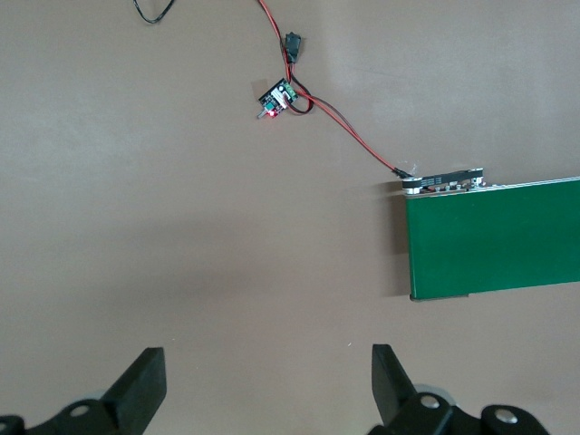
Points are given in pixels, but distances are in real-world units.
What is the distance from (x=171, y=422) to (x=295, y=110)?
59.3cm

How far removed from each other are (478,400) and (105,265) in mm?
684

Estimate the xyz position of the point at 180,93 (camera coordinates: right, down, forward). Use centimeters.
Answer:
(-16.7, -19.1, 52.2)

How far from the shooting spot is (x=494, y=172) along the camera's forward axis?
53.6 centimetres

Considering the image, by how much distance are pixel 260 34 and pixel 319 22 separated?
0.09 meters

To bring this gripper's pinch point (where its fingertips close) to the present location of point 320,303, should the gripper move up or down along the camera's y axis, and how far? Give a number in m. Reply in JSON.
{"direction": "down", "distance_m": 0.074}

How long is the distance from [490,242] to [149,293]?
534 millimetres

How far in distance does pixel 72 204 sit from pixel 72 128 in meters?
0.12

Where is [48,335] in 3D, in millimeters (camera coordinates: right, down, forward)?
(-427, 200, 608)

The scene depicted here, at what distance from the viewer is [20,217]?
1.852 feet

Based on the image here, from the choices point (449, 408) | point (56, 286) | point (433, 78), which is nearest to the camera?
point (449, 408)

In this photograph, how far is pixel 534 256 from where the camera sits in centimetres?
48.8

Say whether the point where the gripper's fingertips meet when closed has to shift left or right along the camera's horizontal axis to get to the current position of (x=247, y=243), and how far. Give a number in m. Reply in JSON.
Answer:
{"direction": "left", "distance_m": 0.062}

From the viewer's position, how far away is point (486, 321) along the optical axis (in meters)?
0.58

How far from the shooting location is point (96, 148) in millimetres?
540

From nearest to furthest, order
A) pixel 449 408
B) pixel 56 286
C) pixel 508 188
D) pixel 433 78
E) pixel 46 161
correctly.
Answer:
pixel 449 408 < pixel 508 188 < pixel 433 78 < pixel 46 161 < pixel 56 286

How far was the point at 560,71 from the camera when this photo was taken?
505mm

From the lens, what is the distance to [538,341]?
1.937 ft

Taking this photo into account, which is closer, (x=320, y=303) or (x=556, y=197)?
(x=556, y=197)

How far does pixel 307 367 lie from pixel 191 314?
0.22 m

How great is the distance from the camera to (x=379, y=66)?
509mm

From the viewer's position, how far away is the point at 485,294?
22.68 inches

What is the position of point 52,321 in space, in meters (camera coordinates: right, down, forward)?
(-0.416, 0.173, 0.602)

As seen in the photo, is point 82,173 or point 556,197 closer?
point 556,197

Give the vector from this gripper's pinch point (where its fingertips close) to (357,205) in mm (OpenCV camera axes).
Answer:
(112, -88, 386)

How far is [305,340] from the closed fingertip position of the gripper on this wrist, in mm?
458

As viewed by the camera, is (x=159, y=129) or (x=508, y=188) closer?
(x=508, y=188)
